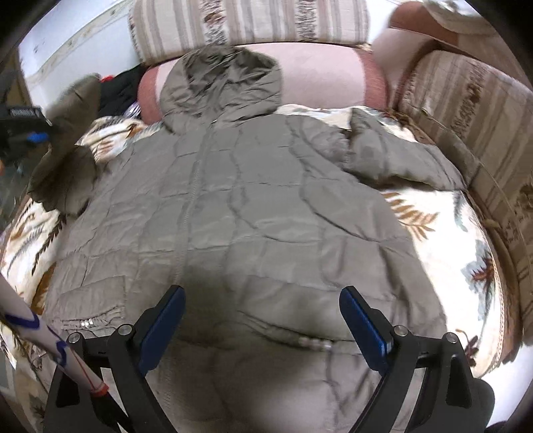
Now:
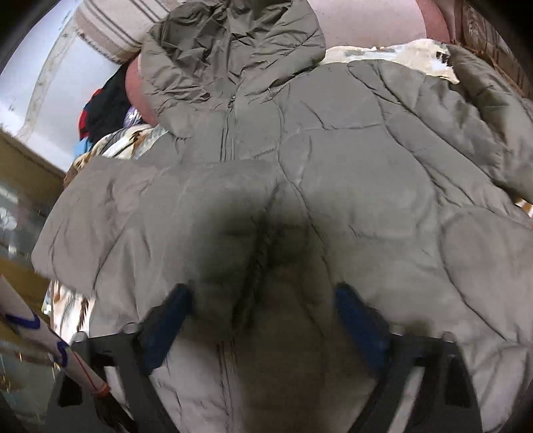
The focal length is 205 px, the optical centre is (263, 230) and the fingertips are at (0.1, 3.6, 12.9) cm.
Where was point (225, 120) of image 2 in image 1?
[206, 131]
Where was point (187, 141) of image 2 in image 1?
[180, 136]
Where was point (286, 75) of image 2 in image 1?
[249, 115]
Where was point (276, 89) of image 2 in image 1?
[241, 122]
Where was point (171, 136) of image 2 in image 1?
[169, 132]
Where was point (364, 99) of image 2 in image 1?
[284, 134]
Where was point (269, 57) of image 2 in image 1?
[244, 102]
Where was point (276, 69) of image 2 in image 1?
[245, 110]
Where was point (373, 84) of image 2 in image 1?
[294, 128]
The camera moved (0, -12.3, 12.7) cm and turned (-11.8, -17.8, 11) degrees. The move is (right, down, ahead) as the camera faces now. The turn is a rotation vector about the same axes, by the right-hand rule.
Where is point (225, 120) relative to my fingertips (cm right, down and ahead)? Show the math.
In image 1: (206, 131)
Lens distortion: too large to triangulate
Estimated depth ≈ 20.8 cm
Right of the camera ≈ -4.3 cm
Down from the camera ≈ -12.6 cm
Offset = (right, down, depth) − fingertips = (-4.3, -12.6, 20.8) − (0.1, 3.6, 12.9) = (-4.4, -16.2, 7.9) cm
Between the fingers? no
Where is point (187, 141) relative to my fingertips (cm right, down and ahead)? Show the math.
In image 1: (180, 136)
Lens distortion: too large to triangulate
Estimated depth ≈ 22.1 cm
Right of the camera ≈ -9.3 cm
Down from the camera ≈ -10.9 cm
Offset = (right, down, depth) − fingertips = (-9.3, -10.9, 22.1) − (0.1, 3.6, 12.9) = (-9.4, -14.5, 9.2) cm
Between the fingers? no
